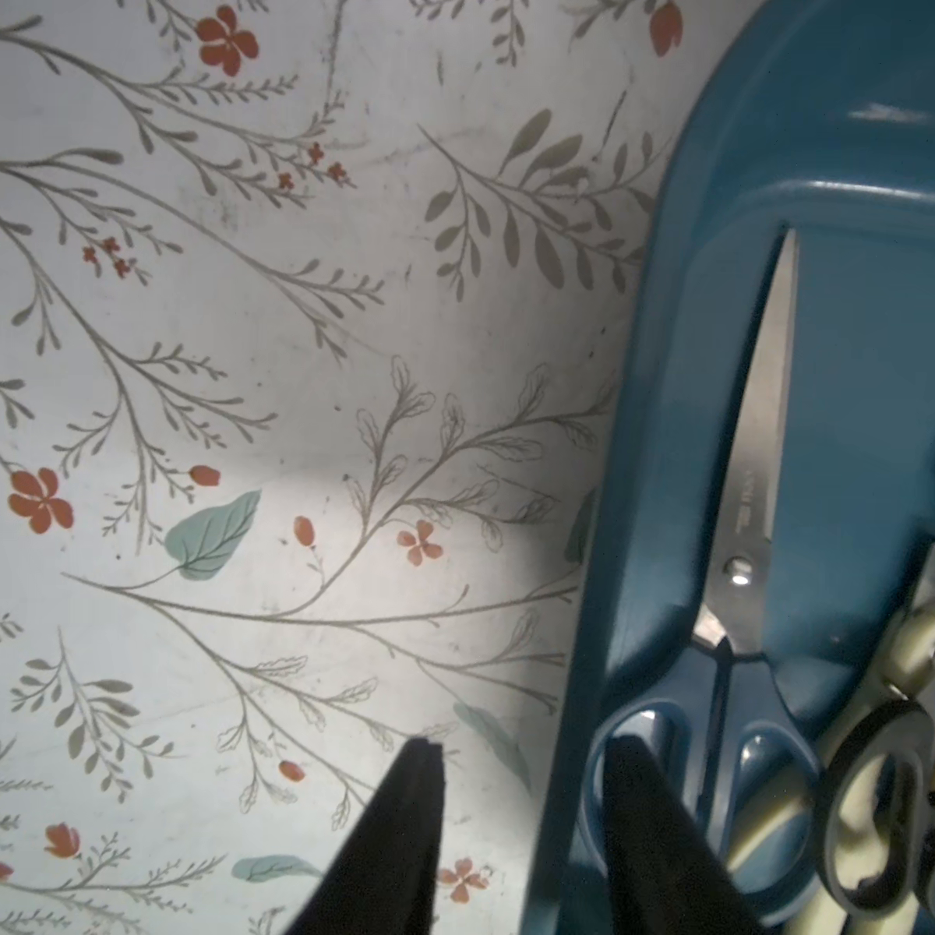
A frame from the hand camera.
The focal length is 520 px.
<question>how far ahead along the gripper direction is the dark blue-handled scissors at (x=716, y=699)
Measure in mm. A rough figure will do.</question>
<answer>~34 mm</answer>
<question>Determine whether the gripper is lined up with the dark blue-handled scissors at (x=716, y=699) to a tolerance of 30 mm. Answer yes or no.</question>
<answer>no</answer>
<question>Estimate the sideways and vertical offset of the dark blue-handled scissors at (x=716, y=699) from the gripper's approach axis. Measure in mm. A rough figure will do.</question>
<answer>52 mm to the right; 25 mm down</answer>
